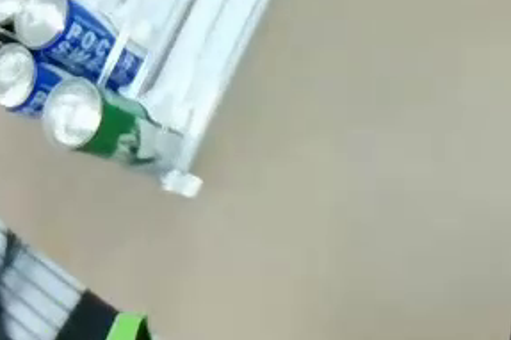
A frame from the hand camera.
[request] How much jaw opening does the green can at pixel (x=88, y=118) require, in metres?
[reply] 0.048 metres
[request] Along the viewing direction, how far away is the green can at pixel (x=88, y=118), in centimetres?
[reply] 43.6 centimetres
